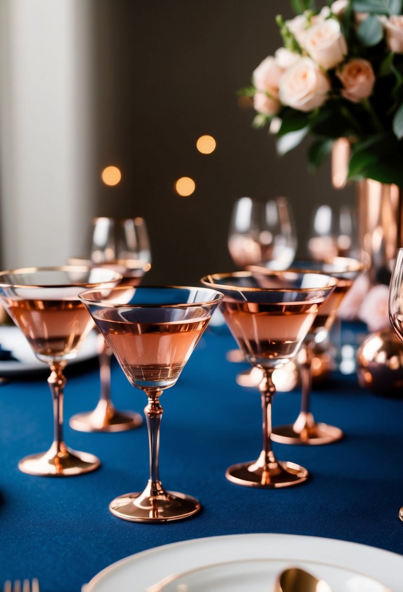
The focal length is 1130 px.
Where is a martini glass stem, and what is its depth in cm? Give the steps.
Pixel: (153, 435)
Endpoints: (153, 390), (156, 493)
Size in the image = √((156 − 153)² + (493 − 390)²) = 103 px
Physical size ≈ 8.0 cm
Distance from the camera = focal length × physical size ÷ size in the image = 1130 × 8.0 ÷ 103 = 87.8 cm
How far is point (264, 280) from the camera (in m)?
1.07
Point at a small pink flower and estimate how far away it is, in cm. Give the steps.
Pixel: (304, 85)
Endpoints: (288, 104), (318, 67)
Size in the image = √((318 − 288)² + (104 − 67)²) = 48 px
Physical size ≈ 5.1 cm
Distance from the camera = focal length × physical size ÷ size in the image = 1130 × 5.1 ÷ 48 = 120.1 cm
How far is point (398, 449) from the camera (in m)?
0.99
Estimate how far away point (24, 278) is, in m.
1.03
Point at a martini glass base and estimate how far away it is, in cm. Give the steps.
Pixel: (154, 507)
Endpoints: (109, 508), (200, 506)
Size in the image = √((200 − 109)² + (508 − 506)²) = 91 px
Physical size ≈ 6.9 cm
Distance from the camera = focal length × physical size ÷ size in the image = 1130 × 6.9 ÷ 91 = 85.7 cm
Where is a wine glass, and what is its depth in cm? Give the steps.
Pixel: (152, 370)
Endpoints: (150, 288), (154, 521)
Size in the image = √((154 − 150)² + (521 − 288)²) = 233 px
Physical size ≈ 17.6 cm
Distance from the camera = focal length × physical size ÷ size in the image = 1130 × 17.6 ÷ 233 = 85.4 cm
